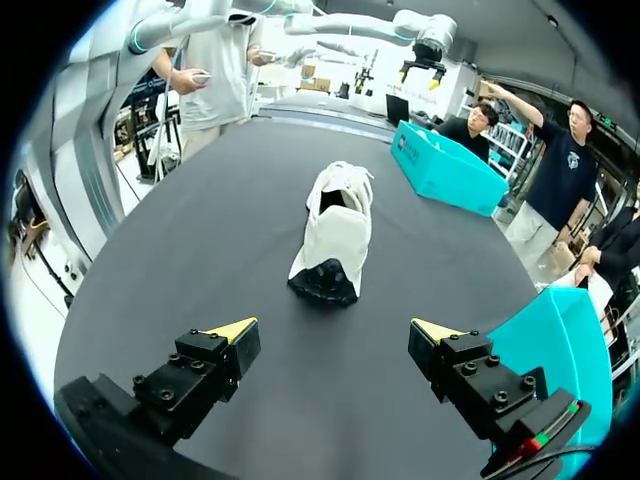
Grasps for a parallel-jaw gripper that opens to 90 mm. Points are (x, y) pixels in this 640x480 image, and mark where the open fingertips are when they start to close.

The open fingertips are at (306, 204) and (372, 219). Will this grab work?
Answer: Yes

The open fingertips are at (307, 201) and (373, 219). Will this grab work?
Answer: Yes

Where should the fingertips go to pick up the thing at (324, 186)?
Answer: [[306, 200], [373, 216]]

